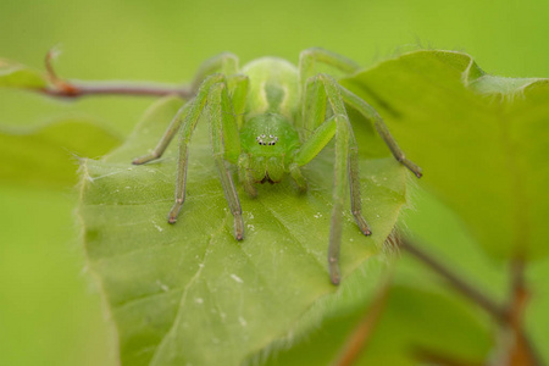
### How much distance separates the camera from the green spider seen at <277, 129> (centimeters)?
The green spider seen at <277, 129> has a depth from the camera of 7.6 centimeters.

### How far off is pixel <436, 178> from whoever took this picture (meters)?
Relative to the camera, pixel <436, 178> sits at a depth of 0.078 meters.

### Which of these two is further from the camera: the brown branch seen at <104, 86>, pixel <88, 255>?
Between pixel <88, 255> and the brown branch seen at <104, 86>, the one that lies farther from the camera is the brown branch seen at <104, 86>.

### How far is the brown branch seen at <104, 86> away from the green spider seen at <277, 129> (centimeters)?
Between the brown branch seen at <104, 86> and the green spider seen at <277, 129>, the distance is 1.7 centimeters.

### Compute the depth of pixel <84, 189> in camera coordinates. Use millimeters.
Pixel <84, 189> has a depth from the camera of 61 millimeters.

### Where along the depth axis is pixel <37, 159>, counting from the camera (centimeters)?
From the viewpoint of this photo, pixel <37, 159> is 8.4 centimeters away.

